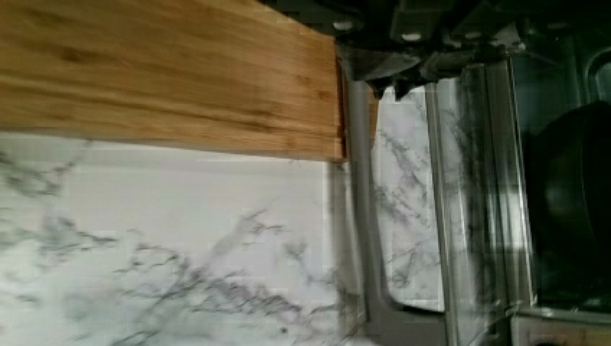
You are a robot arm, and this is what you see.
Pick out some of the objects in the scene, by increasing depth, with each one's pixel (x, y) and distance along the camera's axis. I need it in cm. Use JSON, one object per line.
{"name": "wooden cutting board", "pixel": [245, 77], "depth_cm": 27.1}
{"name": "black pan", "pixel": [569, 163], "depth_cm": 38.8}

